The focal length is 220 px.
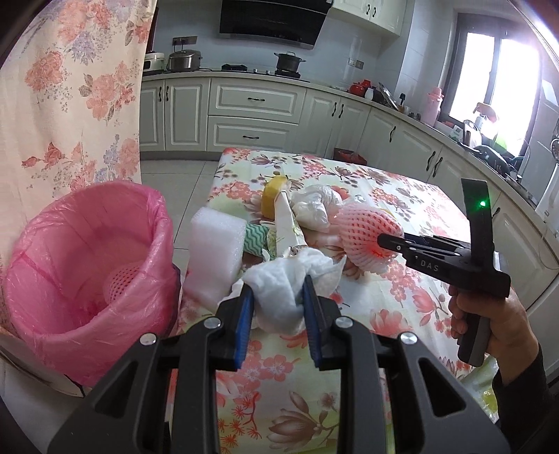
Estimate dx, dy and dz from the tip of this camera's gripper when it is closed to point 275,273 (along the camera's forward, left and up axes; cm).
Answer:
(-2.1, 0.1, 1.2)

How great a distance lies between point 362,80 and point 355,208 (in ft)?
7.503

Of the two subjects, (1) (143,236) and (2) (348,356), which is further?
(1) (143,236)

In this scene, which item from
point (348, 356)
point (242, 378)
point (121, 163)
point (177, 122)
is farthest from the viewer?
point (177, 122)

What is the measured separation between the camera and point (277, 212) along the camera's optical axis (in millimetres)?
285

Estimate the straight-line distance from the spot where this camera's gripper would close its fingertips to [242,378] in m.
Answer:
0.118

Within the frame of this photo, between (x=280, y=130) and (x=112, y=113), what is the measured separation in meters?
1.435

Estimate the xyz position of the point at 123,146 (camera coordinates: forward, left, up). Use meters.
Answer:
(0.444, 0.423, 0.227)

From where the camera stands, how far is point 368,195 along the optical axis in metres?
0.469

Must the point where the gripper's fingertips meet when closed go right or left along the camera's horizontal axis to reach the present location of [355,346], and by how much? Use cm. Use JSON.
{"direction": "right", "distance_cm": 2.7}

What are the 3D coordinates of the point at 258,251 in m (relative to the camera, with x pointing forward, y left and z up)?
(0.268, 0.024, -0.026)

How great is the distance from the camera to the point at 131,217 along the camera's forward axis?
26.5 centimetres

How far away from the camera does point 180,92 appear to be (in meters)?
1.290

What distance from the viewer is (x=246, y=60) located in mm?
1546

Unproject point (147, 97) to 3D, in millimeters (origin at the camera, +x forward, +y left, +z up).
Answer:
(1250, 1051, 1068)

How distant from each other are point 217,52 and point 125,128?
173.4 cm

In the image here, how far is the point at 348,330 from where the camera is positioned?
0.071 m

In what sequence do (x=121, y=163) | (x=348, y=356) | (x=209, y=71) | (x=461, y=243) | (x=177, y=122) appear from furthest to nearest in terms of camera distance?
(x=177, y=122)
(x=209, y=71)
(x=121, y=163)
(x=461, y=243)
(x=348, y=356)

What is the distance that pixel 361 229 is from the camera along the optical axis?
0.269 m

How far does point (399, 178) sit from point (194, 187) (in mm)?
1294

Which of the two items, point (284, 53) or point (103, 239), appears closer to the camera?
point (103, 239)

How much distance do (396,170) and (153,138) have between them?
6.330 feet

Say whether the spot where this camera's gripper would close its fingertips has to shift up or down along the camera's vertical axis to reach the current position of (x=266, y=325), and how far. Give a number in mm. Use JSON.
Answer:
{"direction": "down", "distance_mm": 19}

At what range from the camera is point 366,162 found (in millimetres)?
1631

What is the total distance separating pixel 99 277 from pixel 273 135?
5.356 feet

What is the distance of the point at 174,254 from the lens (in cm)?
98.7

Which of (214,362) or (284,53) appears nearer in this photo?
(214,362)
